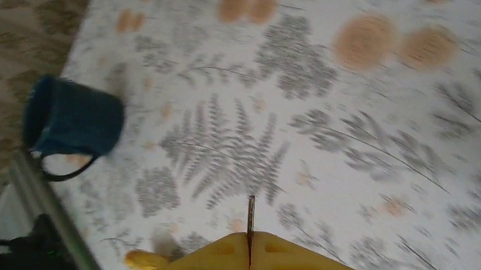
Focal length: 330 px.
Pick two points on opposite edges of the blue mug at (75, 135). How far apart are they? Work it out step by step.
True size: about 11.1 cm
Edges: (23, 117), (112, 148)
Size in pixels = sqrt((112 - 23)^2 + (148 - 117)^2) = 94 px
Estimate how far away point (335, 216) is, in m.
0.213
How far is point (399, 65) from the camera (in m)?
0.207
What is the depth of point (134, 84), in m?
0.408
